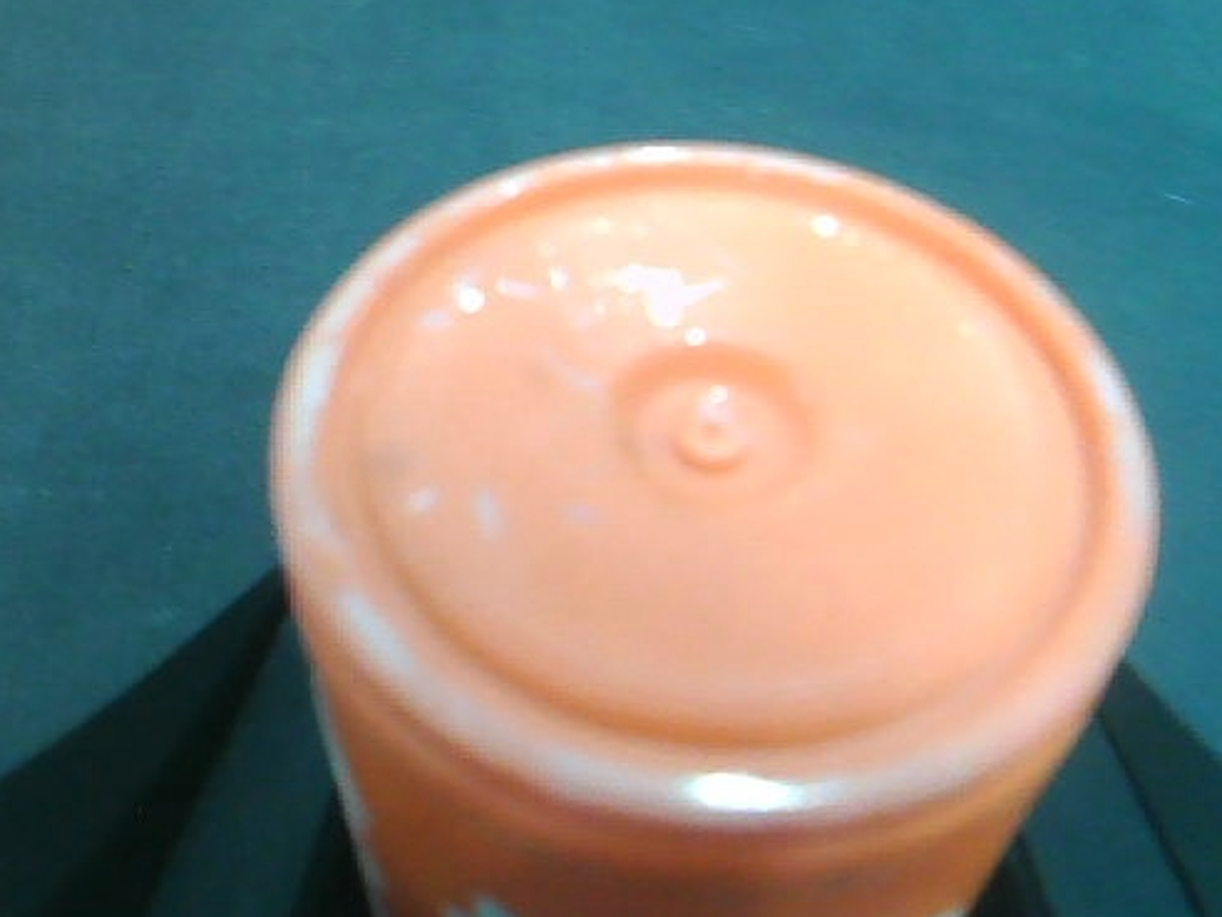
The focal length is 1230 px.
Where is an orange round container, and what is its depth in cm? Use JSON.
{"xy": [714, 493], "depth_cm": 7.4}
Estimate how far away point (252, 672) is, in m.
0.09
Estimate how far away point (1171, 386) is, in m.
0.38
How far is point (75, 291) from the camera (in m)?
0.38
